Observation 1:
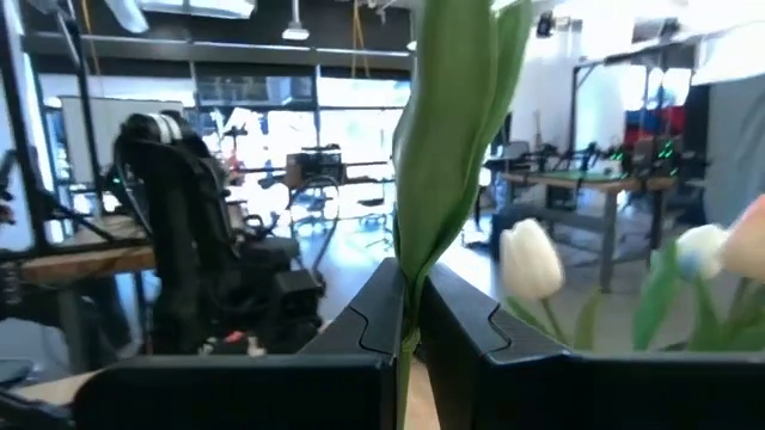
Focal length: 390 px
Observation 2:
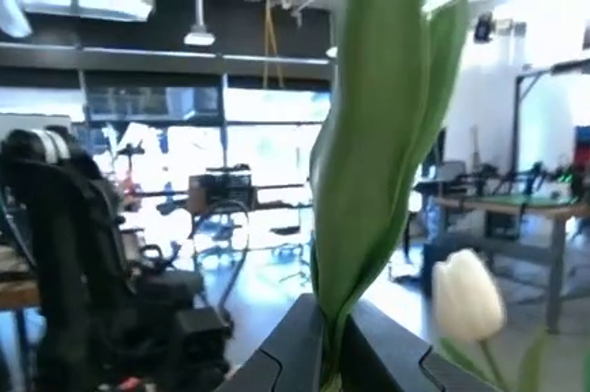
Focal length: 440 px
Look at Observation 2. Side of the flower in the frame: right.
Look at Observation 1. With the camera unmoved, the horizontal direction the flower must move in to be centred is left.
